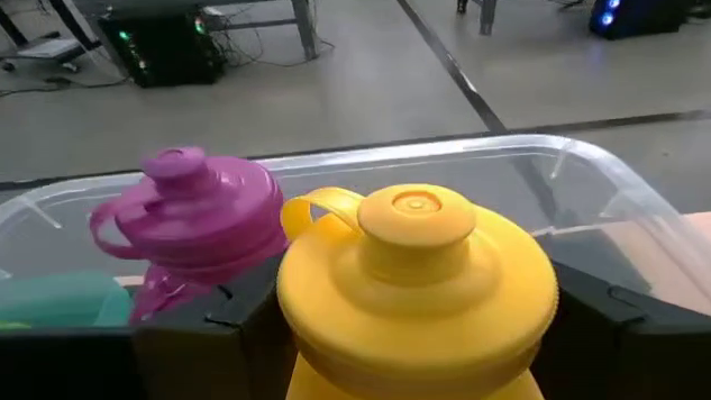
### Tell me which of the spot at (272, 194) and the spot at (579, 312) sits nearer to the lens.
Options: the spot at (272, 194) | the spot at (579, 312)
the spot at (579, 312)

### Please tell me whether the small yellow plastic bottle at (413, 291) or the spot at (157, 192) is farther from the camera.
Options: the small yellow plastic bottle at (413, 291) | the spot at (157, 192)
the spot at (157, 192)

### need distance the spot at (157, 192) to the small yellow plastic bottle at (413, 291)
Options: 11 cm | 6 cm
11 cm

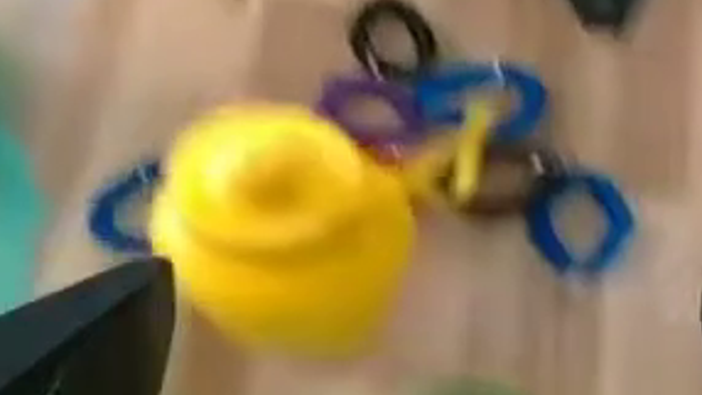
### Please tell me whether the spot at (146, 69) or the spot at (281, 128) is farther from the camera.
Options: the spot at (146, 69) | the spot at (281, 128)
the spot at (146, 69)

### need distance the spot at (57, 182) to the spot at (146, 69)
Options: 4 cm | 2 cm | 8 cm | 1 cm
8 cm

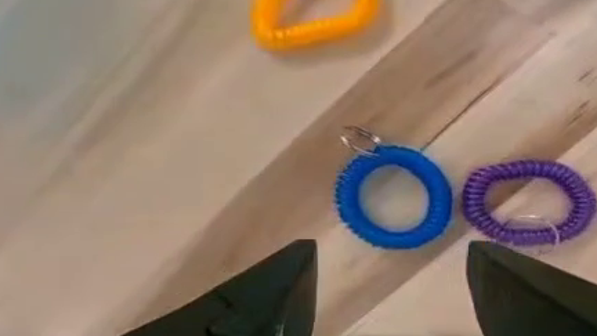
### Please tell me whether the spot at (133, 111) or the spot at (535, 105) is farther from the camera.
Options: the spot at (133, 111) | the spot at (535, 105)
the spot at (133, 111)

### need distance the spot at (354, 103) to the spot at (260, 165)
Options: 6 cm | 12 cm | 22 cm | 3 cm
6 cm

